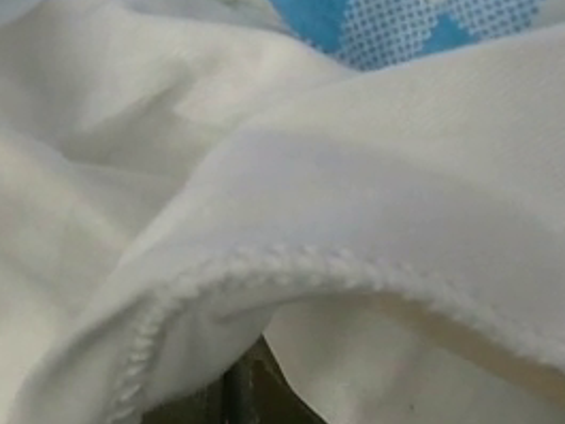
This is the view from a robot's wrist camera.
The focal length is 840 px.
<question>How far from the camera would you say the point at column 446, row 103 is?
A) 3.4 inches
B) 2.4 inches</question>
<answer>B)</answer>
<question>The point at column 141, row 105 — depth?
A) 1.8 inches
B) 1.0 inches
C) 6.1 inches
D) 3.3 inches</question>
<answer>D)</answer>
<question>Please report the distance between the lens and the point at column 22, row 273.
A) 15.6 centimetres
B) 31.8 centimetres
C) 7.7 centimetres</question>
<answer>C)</answer>
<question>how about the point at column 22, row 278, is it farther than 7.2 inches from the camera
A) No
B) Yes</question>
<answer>A)</answer>
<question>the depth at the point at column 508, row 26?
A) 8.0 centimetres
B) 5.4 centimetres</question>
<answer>A)</answer>
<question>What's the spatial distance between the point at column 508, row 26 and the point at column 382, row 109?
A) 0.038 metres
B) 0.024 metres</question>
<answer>B)</answer>
